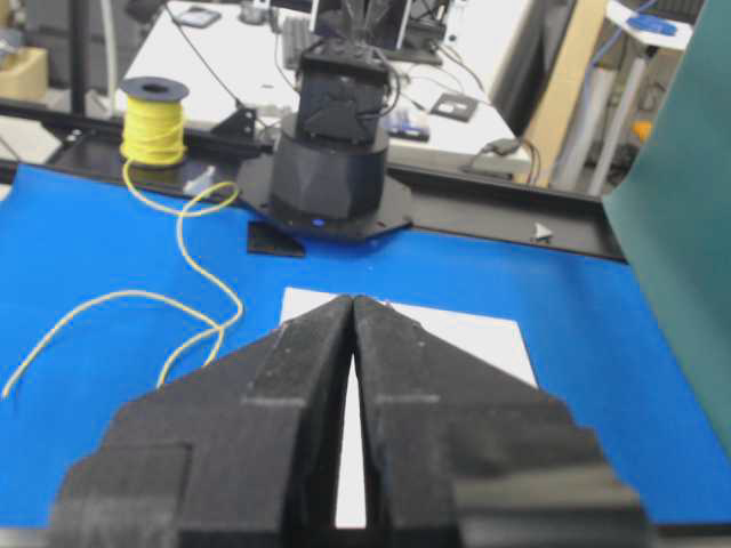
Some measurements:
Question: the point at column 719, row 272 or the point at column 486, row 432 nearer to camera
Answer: the point at column 486, row 432

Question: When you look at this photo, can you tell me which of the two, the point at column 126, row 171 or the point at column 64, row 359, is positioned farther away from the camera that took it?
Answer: the point at column 126, row 171

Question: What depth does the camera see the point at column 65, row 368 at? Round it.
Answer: 0.55 m

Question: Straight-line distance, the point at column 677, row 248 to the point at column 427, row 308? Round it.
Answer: 0.24 m

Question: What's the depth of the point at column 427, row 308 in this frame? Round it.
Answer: 0.71 m

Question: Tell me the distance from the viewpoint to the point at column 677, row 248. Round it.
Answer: 0.70 m

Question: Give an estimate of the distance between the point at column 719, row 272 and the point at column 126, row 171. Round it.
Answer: 0.62 m

